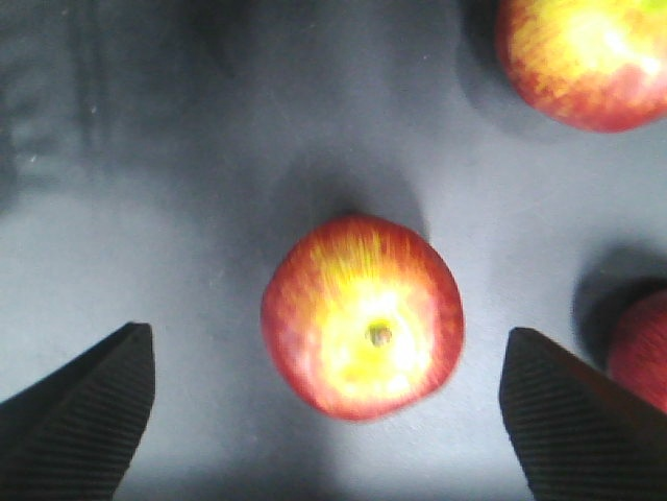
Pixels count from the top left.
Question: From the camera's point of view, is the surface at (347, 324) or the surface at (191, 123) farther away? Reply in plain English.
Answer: The surface at (191, 123) is farther.

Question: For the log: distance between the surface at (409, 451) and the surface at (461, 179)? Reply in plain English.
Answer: Approximately 14.3 centimetres.

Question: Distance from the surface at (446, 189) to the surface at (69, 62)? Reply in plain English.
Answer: Around 18.5 centimetres.

